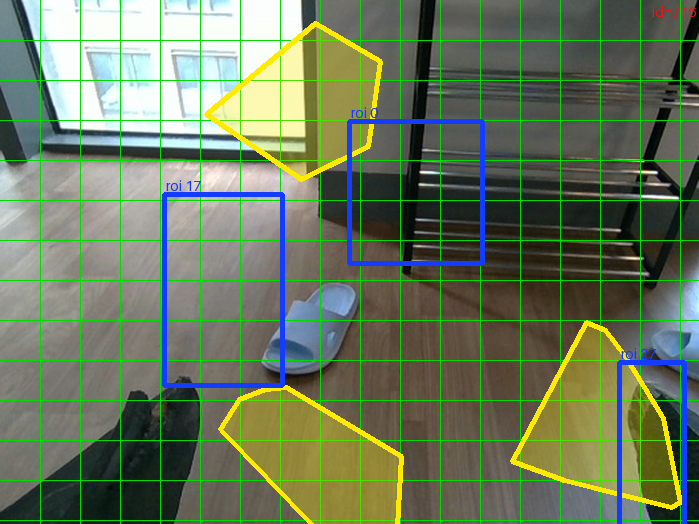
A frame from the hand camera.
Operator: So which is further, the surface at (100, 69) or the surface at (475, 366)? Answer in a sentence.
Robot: Depth comparison of the surface at (100, 69) and the surface at (475, 366): the farther is the surface at (100, 69).
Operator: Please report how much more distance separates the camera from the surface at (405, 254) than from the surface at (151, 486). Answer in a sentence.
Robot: Behind the surface at (151, 486), at a greater camera distance, sits the surface at (405, 254), by 39.4 in.
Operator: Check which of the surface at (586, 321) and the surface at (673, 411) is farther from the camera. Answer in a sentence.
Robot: From the camera's viewpoint, the farther of the surface at (586, 321) and the surface at (673, 411) is the surface at (586, 321).
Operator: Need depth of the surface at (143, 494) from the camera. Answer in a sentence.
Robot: The z-distance from the camera to the surface at (143, 494) is 3.0 in.
